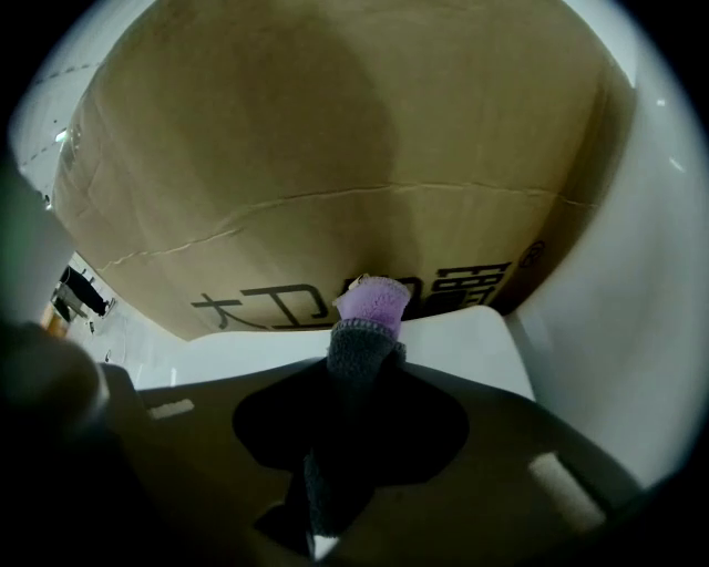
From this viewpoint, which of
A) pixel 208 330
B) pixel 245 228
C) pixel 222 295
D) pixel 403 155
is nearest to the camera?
pixel 403 155

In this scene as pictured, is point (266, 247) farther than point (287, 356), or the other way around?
point (287, 356)

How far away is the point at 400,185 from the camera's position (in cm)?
6.7

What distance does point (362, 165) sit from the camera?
0.060 m

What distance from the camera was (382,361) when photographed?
8.6cm

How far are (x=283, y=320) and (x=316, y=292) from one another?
0.189 feet

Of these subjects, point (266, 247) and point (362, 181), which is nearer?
point (362, 181)

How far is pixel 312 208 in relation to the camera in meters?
0.073

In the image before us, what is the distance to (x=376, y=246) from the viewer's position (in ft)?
0.304

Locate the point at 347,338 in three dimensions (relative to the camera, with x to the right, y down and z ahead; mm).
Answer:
(-4, 33, 86)

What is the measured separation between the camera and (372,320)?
0.301 ft

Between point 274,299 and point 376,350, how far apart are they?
0.088 meters

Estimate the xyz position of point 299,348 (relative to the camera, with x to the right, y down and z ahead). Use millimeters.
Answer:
(-45, 58, 126)

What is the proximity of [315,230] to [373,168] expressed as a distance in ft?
0.133

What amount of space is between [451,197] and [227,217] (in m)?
0.111

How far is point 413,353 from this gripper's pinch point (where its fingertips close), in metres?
0.048

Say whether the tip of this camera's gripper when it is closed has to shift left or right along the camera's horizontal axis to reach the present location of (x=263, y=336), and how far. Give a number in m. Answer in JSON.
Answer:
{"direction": "left", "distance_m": 0.075}

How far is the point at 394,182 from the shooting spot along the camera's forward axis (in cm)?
6.6

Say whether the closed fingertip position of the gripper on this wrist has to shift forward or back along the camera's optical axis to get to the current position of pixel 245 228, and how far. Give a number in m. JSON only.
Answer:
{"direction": "back", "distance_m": 0.030}

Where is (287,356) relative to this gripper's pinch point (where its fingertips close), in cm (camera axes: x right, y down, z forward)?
(-4.9, 1.2, 1.8)

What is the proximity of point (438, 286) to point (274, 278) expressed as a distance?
4.74 inches

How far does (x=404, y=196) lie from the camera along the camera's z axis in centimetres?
7.1

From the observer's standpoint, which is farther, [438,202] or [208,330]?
[208,330]

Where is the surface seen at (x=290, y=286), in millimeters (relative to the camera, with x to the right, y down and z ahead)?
(-46, 7, 114)

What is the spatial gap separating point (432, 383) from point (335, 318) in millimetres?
101

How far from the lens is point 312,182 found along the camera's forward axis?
64mm

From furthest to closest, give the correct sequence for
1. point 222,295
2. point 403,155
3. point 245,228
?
point 222,295 > point 245,228 > point 403,155
